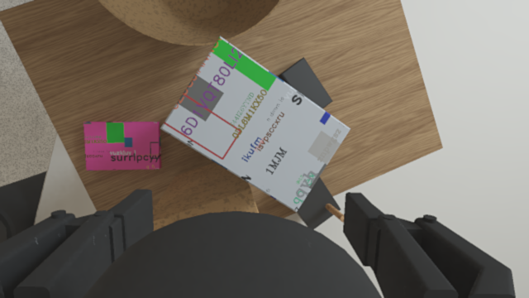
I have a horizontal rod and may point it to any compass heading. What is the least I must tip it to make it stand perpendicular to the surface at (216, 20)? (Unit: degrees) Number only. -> 35
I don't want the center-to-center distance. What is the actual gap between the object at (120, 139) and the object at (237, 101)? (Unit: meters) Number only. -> 0.043
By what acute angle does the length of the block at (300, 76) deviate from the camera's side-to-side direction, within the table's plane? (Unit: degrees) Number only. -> 54
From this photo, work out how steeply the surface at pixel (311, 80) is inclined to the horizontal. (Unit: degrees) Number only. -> 0
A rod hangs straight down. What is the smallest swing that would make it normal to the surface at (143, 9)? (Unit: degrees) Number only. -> 60
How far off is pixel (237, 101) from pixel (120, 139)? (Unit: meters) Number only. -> 0.275
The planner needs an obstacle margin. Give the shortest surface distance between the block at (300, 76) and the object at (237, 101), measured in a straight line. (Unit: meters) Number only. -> 0.042
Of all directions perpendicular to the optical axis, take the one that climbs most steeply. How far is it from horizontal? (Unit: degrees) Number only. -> 11
